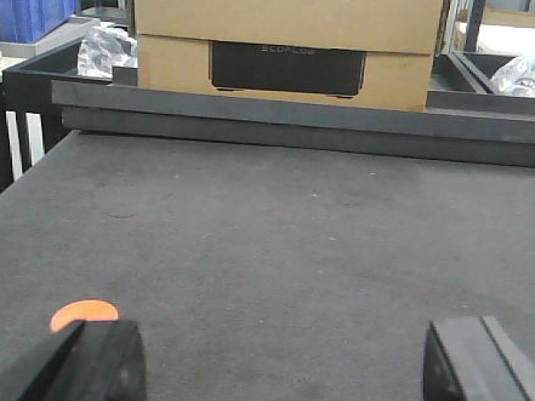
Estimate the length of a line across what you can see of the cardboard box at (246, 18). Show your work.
Physical span ≈ 44.8 cm
Endpoints: (136, 10), (436, 34)
Span in the image = √((436 - 136)² + (34 - 10)²) = 301 px
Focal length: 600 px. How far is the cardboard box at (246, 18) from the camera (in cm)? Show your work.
Depth = focal length × physical span / span in the image = 600 × 44.8 / 301 = 89.3 cm
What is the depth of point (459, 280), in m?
0.64
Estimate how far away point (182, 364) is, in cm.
49.8
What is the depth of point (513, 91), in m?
1.59
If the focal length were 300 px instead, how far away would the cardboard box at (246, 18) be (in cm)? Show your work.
Depth = focal length × physical span / span in the image = 300 × 44.8 / 301 = 44.7 cm
